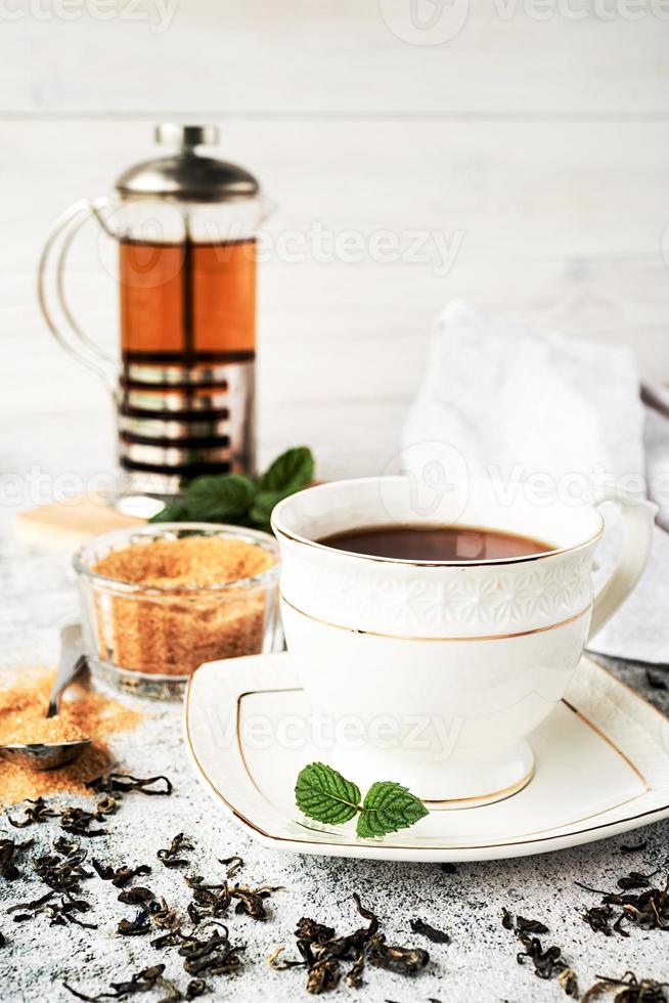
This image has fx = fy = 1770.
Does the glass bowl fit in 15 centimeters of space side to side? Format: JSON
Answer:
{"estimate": true}
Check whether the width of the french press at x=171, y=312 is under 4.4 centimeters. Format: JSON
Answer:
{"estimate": false}
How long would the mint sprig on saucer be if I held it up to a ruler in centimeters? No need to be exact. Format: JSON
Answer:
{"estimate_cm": 4}
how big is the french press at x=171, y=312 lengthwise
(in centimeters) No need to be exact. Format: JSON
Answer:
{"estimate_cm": 18}
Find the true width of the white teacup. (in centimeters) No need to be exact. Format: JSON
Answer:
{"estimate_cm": 11}
